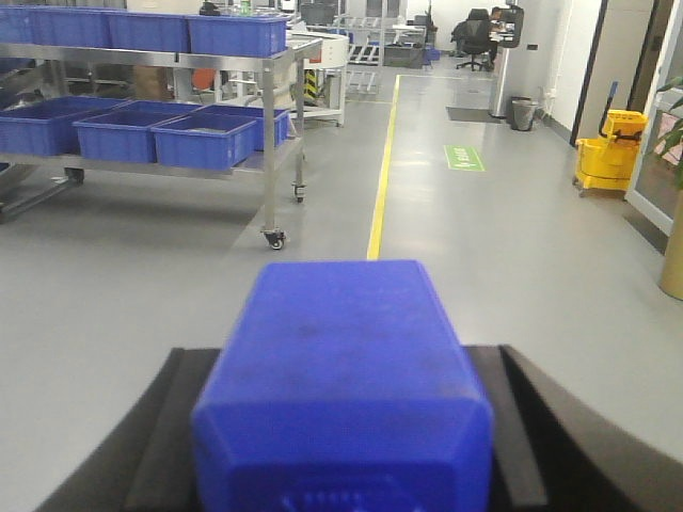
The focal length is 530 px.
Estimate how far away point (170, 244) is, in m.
2.48
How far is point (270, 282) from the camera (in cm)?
11.7
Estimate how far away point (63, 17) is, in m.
2.19
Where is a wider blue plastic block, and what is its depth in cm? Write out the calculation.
Position in the image: (343, 402)
Edges: (205, 386), (481, 386)
Apparent size = 481 - 205 = 276 px
Physical size ≈ 4.0 cm
Depth = focal length × physical size / apparent size = 530 × 4.0 / 276 = 7.7 cm
